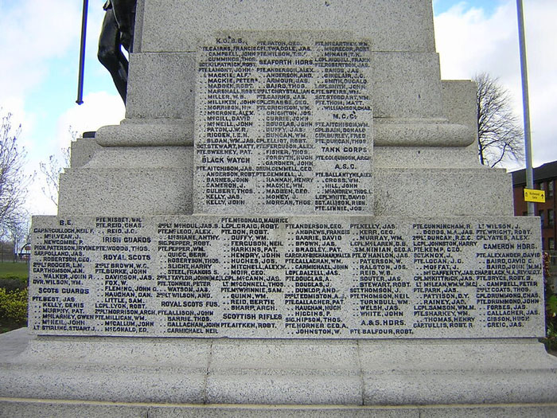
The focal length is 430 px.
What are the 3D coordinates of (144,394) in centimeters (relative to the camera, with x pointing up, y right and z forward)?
(-172, -124, 400)

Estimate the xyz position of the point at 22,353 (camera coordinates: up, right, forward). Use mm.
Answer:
(-1478, -2626, 4441)

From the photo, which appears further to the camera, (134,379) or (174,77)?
(174,77)

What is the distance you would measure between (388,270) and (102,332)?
3.01 m

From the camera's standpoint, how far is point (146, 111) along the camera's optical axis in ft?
17.5

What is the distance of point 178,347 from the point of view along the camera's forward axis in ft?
14.3

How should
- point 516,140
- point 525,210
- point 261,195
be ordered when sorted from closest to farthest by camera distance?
point 261,195, point 516,140, point 525,210

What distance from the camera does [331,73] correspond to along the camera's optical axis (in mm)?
4895

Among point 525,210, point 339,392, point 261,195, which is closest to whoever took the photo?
point 339,392

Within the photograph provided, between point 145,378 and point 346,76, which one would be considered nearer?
point 145,378

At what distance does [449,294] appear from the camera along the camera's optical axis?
443cm

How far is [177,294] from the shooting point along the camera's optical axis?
14.6 feet

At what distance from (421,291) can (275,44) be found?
3136 mm

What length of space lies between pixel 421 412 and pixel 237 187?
2826 mm

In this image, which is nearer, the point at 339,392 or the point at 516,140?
the point at 339,392

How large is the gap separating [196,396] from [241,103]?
3057 millimetres

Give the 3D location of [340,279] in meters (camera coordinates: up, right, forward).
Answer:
(-0.72, 0.64, 4.43)

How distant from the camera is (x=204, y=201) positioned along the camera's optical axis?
15.6 ft

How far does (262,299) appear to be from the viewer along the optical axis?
14.5ft

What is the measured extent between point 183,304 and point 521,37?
50.2ft

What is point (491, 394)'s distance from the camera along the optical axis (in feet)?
13.1

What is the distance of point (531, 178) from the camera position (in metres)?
15.2

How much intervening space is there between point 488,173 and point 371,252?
163cm
